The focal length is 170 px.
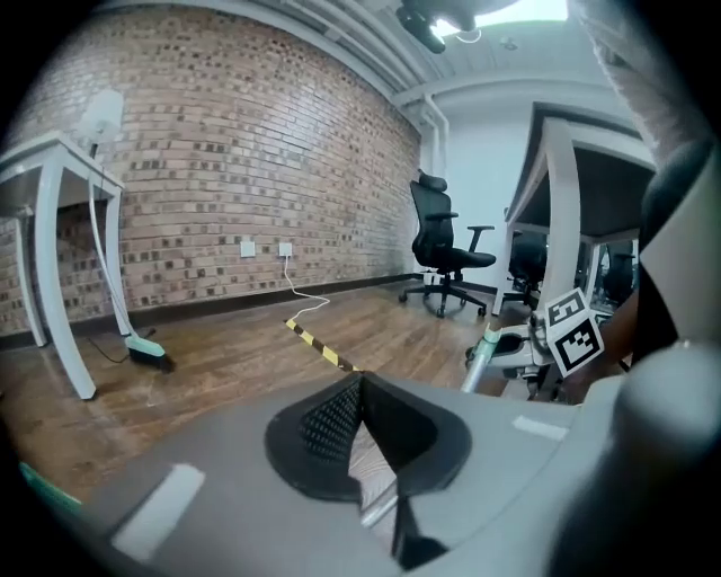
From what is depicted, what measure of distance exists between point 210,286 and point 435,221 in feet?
4.916

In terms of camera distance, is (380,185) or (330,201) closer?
(330,201)

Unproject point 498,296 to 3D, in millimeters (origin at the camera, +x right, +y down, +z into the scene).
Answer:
(1109, 64, 1162)

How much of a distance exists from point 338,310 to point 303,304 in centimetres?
27.3

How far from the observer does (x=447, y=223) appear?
1.437m

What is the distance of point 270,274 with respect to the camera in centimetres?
108.8

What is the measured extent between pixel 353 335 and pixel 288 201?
1.003m

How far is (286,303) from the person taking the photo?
3.833ft

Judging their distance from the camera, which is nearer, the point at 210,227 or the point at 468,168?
the point at 210,227

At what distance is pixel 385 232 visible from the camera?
193.4 cm

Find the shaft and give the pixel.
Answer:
(377, 506)

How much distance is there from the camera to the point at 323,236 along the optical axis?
1340mm

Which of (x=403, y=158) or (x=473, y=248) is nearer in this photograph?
(x=473, y=248)

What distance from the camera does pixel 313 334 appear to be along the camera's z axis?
0.790m

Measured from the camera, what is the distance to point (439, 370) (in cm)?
57.4

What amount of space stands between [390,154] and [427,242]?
1375mm

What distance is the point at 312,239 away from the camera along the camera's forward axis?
1274 millimetres

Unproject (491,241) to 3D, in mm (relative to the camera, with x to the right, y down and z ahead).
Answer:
(1622, -594, 1780)
